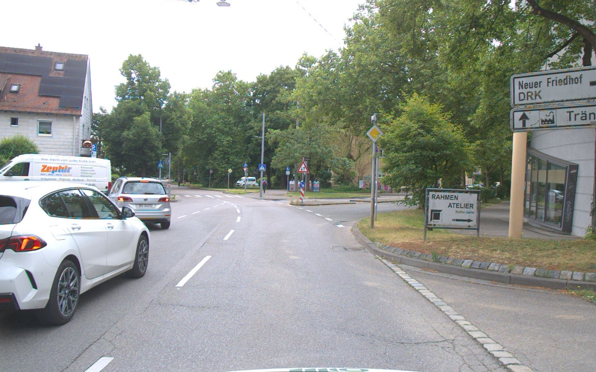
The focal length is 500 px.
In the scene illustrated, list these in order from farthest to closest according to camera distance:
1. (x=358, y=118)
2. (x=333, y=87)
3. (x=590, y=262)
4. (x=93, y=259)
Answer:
(x=358, y=118) → (x=333, y=87) → (x=590, y=262) → (x=93, y=259)

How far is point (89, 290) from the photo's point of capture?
5.93 meters

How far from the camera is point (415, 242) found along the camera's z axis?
35.8 ft

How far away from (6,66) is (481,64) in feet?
144

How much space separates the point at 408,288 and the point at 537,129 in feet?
10.2

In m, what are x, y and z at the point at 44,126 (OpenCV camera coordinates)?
(-21.70, -4.57, 42.12)

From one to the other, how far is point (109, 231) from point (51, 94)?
4210 cm

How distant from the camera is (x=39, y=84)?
4355cm

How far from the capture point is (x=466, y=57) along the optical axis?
1212cm

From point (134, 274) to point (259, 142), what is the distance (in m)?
71.1

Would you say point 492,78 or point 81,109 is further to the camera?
point 81,109

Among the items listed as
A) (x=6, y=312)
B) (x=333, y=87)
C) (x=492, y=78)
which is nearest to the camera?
(x=6, y=312)

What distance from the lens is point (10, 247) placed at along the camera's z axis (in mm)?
4526

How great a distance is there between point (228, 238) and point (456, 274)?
280 inches

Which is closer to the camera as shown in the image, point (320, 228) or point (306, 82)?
point (320, 228)

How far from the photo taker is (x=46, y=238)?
194 inches

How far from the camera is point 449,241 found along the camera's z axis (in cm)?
1084

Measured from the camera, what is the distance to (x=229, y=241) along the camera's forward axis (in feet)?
43.2

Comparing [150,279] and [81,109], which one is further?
[81,109]

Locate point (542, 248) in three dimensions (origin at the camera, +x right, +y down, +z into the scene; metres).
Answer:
(4.31, 1.13, 9.01)

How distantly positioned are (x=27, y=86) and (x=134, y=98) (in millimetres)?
9880

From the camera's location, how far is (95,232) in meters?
6.03

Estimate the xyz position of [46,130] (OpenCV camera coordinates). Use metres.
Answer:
(-21.76, -4.22, 42.56)
